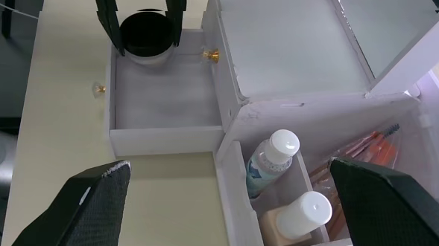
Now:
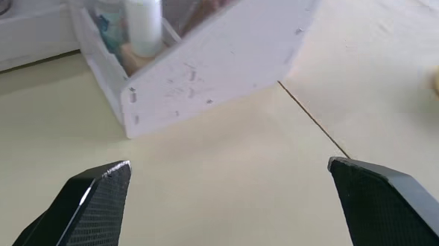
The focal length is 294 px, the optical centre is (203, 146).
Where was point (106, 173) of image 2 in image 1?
on the gripper
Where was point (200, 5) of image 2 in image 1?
[341, 157]
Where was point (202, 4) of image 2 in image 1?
[344, 157]
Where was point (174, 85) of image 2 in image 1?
out of view
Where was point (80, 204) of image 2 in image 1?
on the gripper
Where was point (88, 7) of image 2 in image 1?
[242, 144]
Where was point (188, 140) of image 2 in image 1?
out of view
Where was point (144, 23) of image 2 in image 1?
[304, 228]
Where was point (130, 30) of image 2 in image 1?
[285, 219]
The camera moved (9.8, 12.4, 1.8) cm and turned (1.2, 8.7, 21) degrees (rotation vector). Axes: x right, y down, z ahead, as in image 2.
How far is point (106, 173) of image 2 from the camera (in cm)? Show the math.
In image 1: it moves with the camera, so can't triangulate
Depth by eye ≈ 7.8 cm
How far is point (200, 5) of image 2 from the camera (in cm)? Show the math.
In image 1: (341, 157)
Lens distortion: small
With the camera's turn undone = (341, 157) rotated by (-1.2, -8.7, -21) degrees = (287, 123)
Disparity in y = 123 − 5 = 118 px
Pixels from centre = 123 − 146 = -23 px
Depth = (focal length × move down − pixels from centre × move ahead) ÷ disparity = (294 × 12.4 − (-23) × 1.8) ÷ 118 = (3645.6 − (-41.4)) ÷ 118 = 3687 ÷ 118 = 31.2 cm
